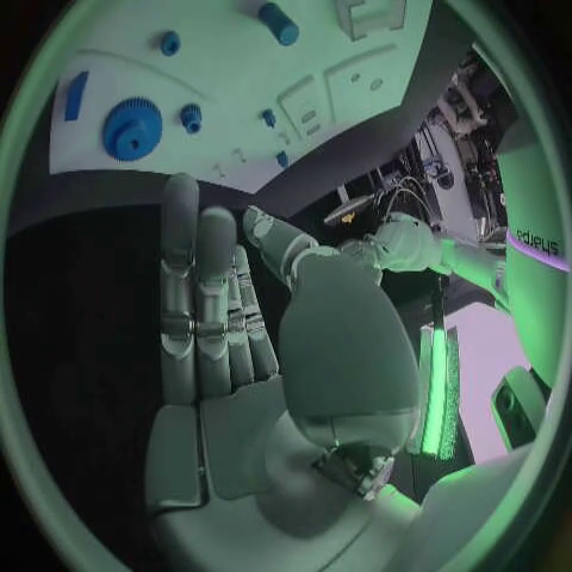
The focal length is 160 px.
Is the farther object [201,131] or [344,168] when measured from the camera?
[344,168]

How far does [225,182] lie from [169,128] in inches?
6.52

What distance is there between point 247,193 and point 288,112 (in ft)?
0.73

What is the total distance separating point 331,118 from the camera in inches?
8.34

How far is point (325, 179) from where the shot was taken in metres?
0.51

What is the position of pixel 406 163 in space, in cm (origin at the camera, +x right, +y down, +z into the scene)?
(52.4, -40.9, 47.6)

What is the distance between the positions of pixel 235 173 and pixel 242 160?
1.33 inches

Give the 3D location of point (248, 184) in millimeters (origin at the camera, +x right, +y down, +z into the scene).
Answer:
(-75, -181, 327)

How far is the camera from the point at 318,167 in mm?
399

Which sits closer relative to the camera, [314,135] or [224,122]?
[224,122]

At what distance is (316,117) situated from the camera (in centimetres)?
19.8

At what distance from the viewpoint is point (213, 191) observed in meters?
0.29

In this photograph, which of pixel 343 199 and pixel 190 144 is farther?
pixel 343 199

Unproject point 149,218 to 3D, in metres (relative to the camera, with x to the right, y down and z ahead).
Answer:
(-0.232, -0.094, 0.215)

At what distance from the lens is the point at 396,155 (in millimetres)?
474

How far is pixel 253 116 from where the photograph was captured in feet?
0.54

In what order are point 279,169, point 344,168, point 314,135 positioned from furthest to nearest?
point 344,168 → point 279,169 → point 314,135

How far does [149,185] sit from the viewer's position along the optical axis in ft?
0.57

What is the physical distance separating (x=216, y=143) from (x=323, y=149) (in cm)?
25.1

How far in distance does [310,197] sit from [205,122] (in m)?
0.56

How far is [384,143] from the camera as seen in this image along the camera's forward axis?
0.36 m

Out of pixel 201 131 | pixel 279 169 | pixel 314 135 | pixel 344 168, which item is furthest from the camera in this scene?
pixel 344 168

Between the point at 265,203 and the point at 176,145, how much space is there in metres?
0.36
